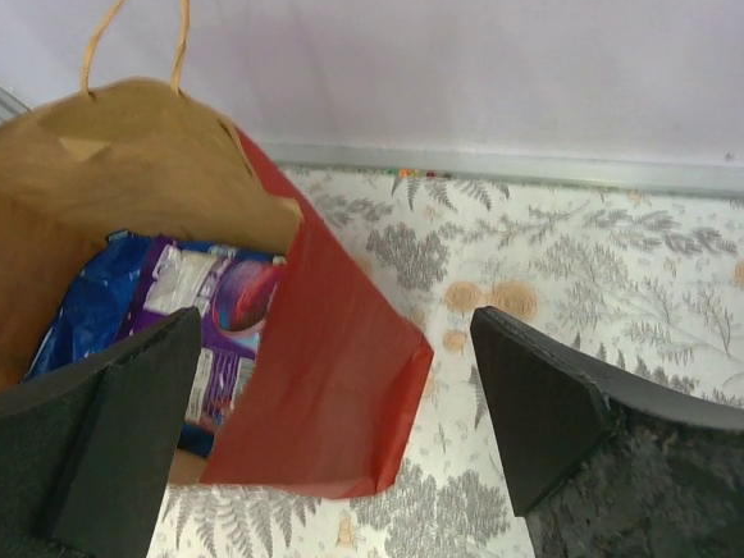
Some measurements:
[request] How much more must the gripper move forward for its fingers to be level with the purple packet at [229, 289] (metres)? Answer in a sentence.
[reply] Projected onto the approach axis, the distance from the fingertips to the purple packet at [229, 289] comes to 0.133 metres.
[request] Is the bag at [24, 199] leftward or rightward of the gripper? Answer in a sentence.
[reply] To line up with the bag at [24, 199], the gripper must shift left.
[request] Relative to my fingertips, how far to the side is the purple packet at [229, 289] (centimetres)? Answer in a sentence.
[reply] Measured sideways from the fingers, the position of the purple packet at [229, 289] is 7.9 centimetres to the left.
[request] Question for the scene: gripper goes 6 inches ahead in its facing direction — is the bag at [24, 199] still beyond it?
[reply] yes
